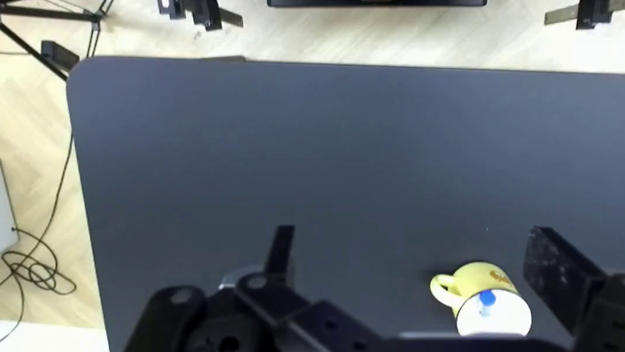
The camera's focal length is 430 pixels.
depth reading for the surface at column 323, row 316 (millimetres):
93
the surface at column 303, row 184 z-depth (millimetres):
593
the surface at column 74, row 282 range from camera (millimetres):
1630
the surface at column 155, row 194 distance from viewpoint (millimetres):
624
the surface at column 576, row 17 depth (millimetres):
529
